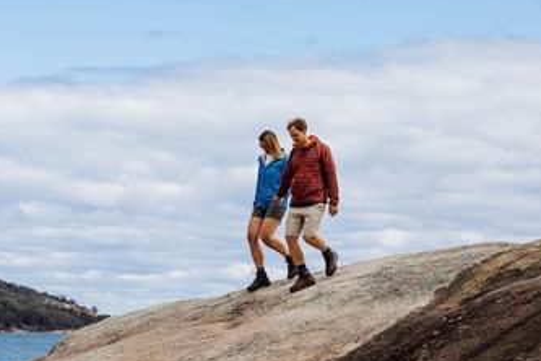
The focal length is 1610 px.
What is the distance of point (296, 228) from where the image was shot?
2124cm

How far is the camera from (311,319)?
739 inches

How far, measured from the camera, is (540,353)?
593 inches

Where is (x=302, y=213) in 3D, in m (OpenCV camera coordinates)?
(0.42, 0.44, 21.17)

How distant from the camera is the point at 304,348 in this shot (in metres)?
18.0

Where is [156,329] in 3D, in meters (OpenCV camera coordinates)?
(-1.49, 1.96, 21.11)

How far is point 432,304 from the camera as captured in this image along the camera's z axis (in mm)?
18048

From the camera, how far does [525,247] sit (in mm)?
19115

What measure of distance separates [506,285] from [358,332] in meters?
1.71

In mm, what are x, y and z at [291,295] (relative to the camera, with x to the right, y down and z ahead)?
(266, 1451, 20427)

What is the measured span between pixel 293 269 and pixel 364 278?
5.87 ft

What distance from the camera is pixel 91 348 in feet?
72.0

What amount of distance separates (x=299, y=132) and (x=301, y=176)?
0.63 m

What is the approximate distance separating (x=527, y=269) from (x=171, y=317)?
561cm

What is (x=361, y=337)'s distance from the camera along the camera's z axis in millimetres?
17728

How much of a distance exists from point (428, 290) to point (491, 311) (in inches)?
82.9

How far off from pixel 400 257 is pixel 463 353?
5.02 metres

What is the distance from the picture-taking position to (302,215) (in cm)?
2119
